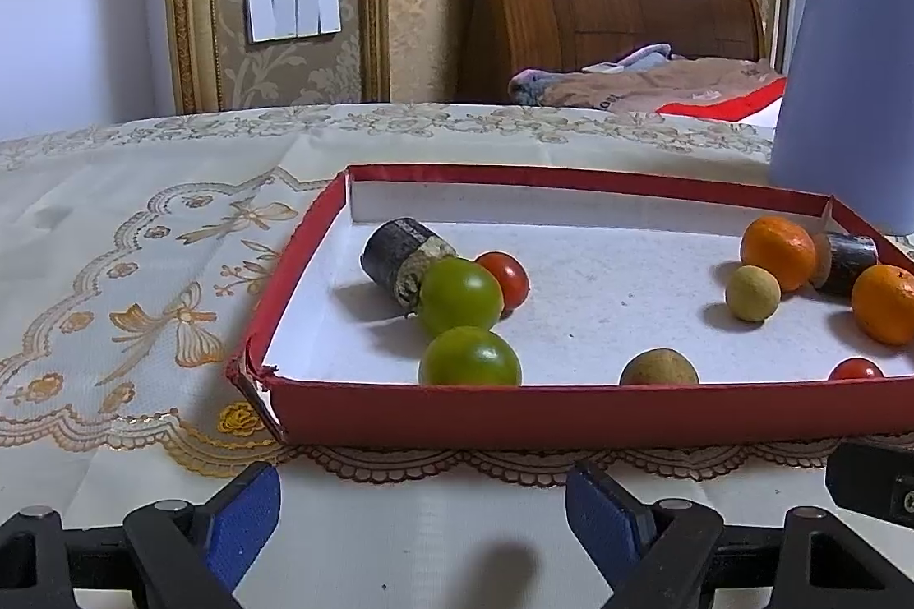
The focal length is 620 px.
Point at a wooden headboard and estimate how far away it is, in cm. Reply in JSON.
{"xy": [603, 0], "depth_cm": 133.0}
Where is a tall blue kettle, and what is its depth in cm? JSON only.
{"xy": [865, 81], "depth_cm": 34.4}
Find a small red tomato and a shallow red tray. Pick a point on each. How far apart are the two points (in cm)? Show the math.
Small red tomato: pixel (504, 280), depth ≈ 25.6 cm
Shallow red tray: pixel (635, 415), depth ≈ 18.1 cm
Offset across the image ≈ 5.6 cm
Depth offset = 25.6 − 18.1 = 7.5 cm
Distance = √(offset across the image² + depth offset²) = √(5.6² + 7.5²) = 9.4 cm
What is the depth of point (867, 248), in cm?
26.9
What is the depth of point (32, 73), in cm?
70.7
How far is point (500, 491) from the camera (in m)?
0.184
